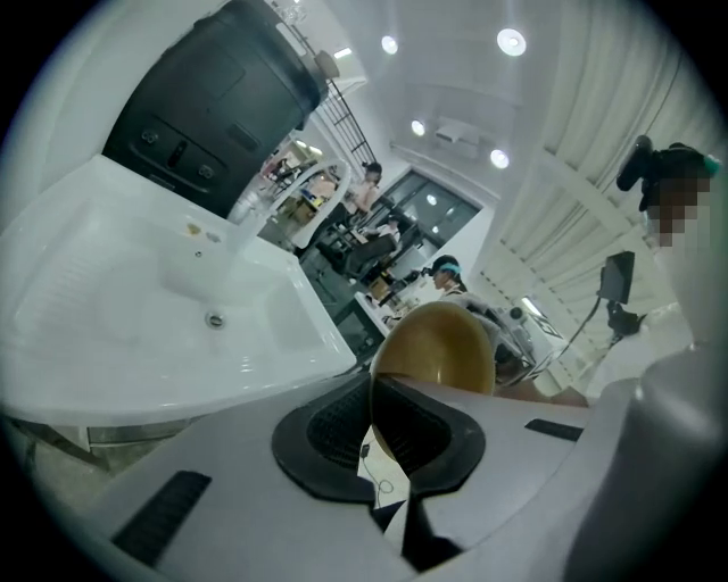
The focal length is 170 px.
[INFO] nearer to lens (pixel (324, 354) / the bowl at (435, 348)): bowl at (435, 348)
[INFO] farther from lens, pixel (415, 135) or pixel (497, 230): pixel (415, 135)
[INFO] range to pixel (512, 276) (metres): 2.9
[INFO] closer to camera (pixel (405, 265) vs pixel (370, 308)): pixel (370, 308)
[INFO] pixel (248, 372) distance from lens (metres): 0.2
